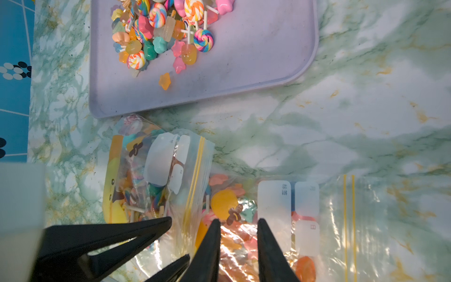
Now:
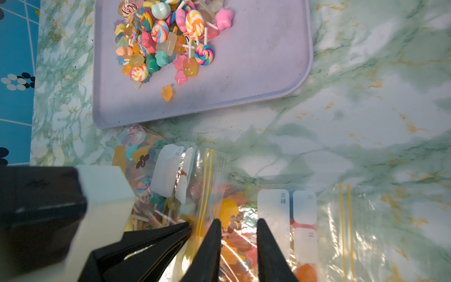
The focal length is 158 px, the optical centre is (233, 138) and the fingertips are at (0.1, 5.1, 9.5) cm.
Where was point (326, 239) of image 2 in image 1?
[328, 232]
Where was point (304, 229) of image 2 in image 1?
[306, 222]
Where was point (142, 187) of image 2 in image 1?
[139, 177]
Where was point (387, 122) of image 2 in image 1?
[395, 111]
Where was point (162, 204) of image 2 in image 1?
[159, 195]
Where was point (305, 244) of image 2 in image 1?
[307, 237]
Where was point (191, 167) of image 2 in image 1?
[187, 156]
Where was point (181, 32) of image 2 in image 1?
[180, 17]
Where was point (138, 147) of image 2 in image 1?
[134, 137]
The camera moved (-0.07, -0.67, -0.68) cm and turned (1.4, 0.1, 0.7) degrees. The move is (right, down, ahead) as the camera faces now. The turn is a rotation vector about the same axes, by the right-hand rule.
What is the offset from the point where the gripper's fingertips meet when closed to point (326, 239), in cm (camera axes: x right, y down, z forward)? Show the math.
In image 1: (328, 232)
Lens distortion: small
Corrected for the turn = (328, 232) rotated by (-1.4, -0.1, -0.7) degrees = (330, 236)
Shift in x = 330 - 326 = 4 px, too small to triangulate
Depth by eye ≈ 13.6 cm
Right of the camera ≈ 8.0 cm
Down from the camera ≈ 8.2 cm
Offset = (right, down, depth) - fingertips = (8.0, 8.2, 13.6) - (0.1, 5.1, 9.5) = (7.9, 3.1, 4.1) cm
Between the fingers? no
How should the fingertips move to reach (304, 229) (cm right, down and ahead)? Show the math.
In image 1: (306, 222)
Lens distortion: small
Corrected for the turn = (306, 222) rotated by (-1.4, -0.1, -0.7) degrees = (308, 226)
Shift in x = 308 - 304 = 4 px, too small to triangulate
Depth by eye ≈ 13.8 cm
Right of the camera ≈ 6.2 cm
Down from the camera ≈ 7.5 cm
Offset = (right, down, depth) - fingertips = (6.2, 7.5, 13.8) - (0.1, 5.1, 9.5) = (6.1, 2.4, 4.3) cm
Between the fingers? no
